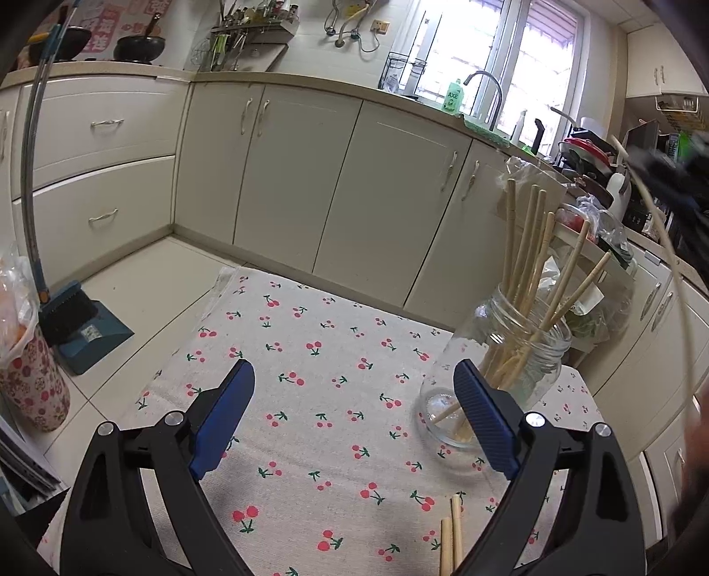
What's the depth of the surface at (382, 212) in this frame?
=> Around 89.7 cm
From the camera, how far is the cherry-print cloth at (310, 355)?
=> Around 22.0 cm
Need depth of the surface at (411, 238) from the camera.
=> Around 91.7 cm
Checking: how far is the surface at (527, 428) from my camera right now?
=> Around 6.2 cm
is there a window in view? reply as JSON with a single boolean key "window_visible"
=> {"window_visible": true}
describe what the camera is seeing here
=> A two-jaw gripper with blue pads faces a cherry-print cloth holding a clear glass jar of wooden sticks, in a kitchen with cream cabinets and a window over the counter.
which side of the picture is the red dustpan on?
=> The dustpan is on the left side, but it's dark teal-blue, not red.
